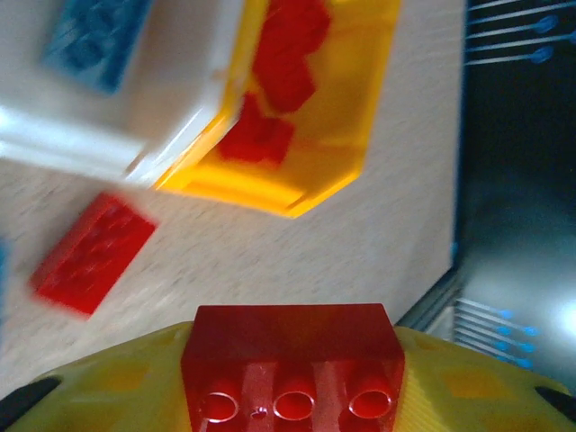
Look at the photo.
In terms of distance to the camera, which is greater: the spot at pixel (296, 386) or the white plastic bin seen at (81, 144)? The white plastic bin seen at (81, 144).
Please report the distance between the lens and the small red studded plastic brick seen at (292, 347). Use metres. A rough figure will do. About 0.08m.
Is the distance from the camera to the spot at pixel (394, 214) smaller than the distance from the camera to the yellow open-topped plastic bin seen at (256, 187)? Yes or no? No.
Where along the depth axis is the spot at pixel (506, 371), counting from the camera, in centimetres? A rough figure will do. About 7cm.
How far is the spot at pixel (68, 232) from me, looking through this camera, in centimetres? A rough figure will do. About 19cm.
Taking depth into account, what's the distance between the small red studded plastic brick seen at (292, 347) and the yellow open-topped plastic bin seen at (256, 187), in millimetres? About 162mm.
